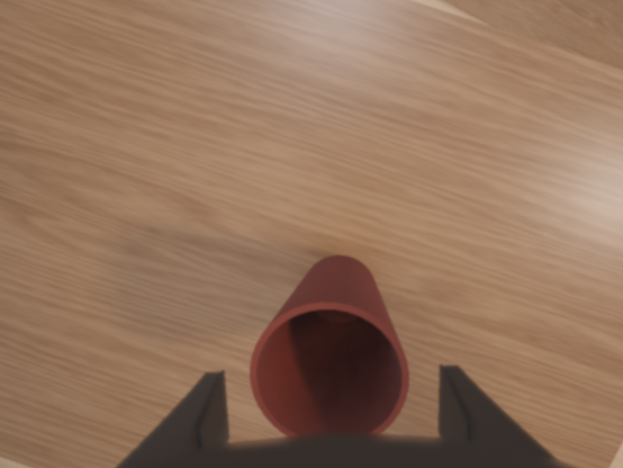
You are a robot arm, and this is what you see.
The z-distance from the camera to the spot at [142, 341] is 33.0 cm.
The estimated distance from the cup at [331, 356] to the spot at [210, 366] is 10.1 cm.
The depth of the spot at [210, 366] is 32.9 cm.
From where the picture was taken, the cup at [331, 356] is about 27.2 cm away.
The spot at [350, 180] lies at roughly 29.0 cm from the camera.
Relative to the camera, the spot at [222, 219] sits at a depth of 30.4 cm.
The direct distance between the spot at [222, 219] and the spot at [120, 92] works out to 9.9 cm.
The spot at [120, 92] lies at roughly 29.3 cm from the camera.
